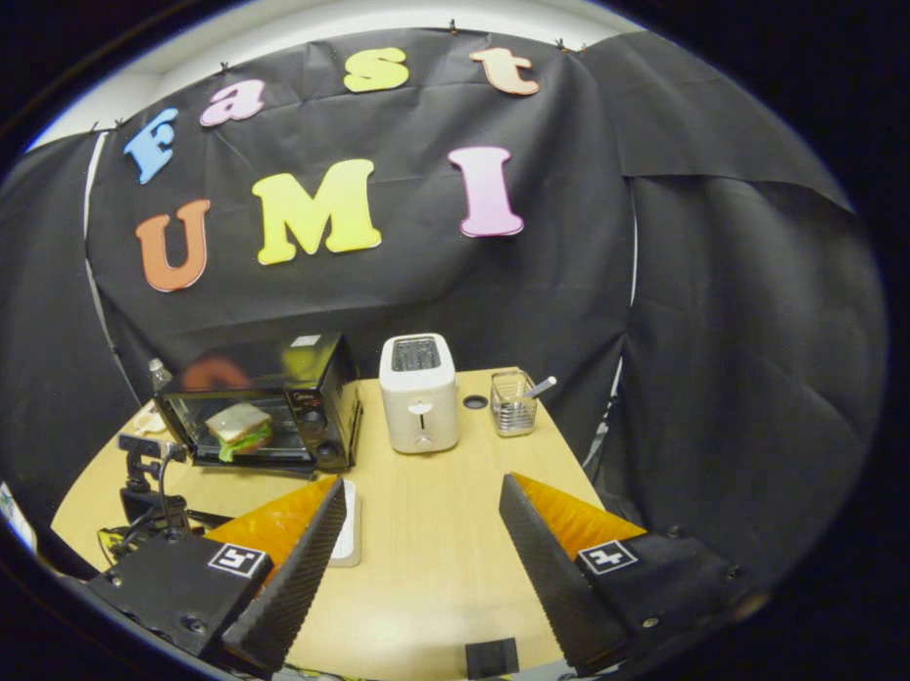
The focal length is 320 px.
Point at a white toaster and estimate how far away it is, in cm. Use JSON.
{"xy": [417, 363], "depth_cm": 51.8}
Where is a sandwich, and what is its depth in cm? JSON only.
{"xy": [238, 424], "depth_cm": 50.0}
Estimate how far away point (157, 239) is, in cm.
71.2
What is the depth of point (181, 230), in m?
0.714
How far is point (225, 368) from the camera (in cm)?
50.9
